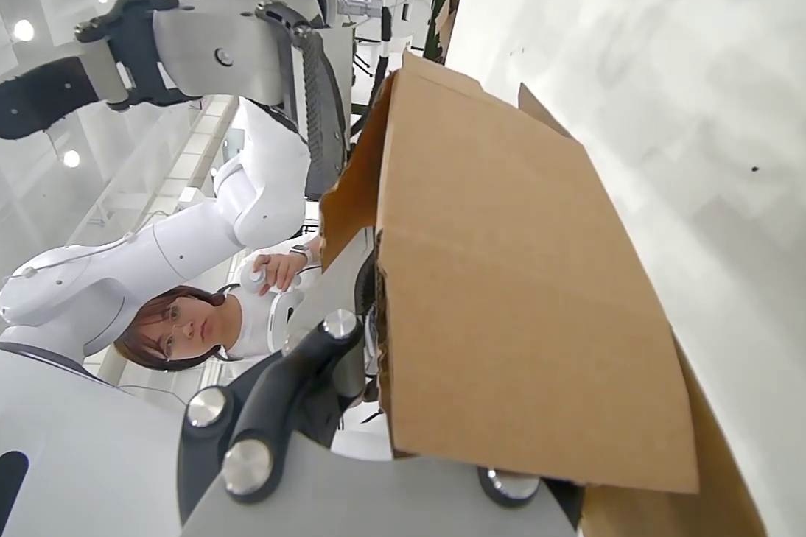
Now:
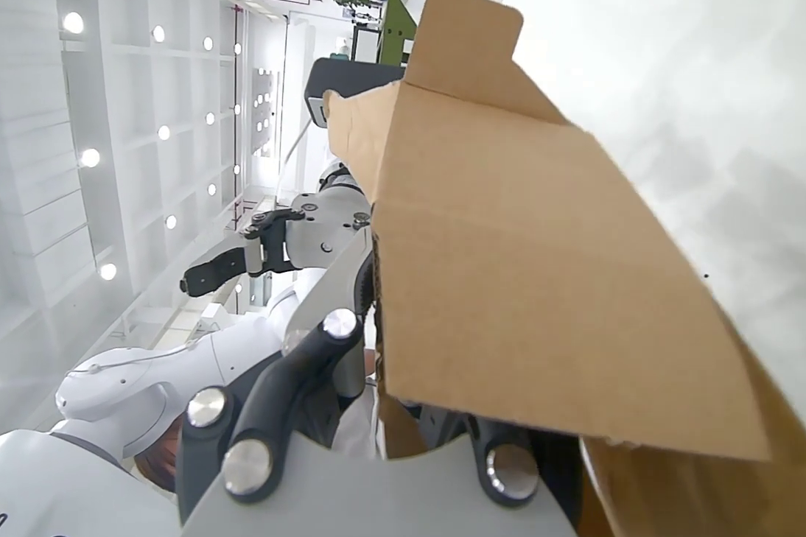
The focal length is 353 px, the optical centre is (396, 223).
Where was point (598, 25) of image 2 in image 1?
out of view
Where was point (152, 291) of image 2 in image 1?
[123, 177]
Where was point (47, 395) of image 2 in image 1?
hidden
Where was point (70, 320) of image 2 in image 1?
[43, 210]
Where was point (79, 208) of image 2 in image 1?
hidden
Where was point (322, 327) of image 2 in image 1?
on the gripper
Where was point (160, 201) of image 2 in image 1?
hidden
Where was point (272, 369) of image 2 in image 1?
on the gripper
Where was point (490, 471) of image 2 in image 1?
on the gripper
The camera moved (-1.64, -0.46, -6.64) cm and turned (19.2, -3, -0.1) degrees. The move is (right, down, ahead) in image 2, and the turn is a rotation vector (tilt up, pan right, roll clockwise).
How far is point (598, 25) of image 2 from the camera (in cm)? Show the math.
Match in image 1: out of view, so can't triangulate
Depth by eye ≈ 32.2 cm
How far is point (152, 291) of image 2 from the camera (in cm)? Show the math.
Match in image 1: (123, 177)
Lens distortion: too large to triangulate
Depth by eye ≈ 482.8 cm
